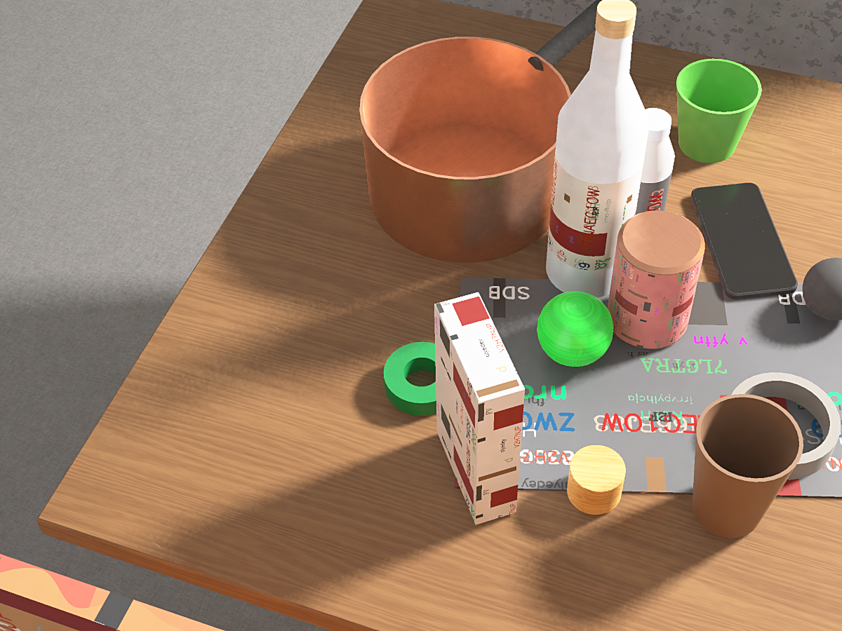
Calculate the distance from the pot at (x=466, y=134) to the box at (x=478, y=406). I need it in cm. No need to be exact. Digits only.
49
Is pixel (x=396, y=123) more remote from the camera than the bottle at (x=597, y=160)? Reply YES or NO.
YES
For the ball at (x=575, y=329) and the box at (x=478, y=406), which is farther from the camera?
ball
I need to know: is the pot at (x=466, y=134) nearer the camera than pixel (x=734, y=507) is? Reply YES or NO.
NO
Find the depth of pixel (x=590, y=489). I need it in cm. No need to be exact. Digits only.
101
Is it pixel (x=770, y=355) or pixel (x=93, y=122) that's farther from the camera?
pixel (x=93, y=122)
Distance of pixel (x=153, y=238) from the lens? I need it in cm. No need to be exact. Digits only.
222
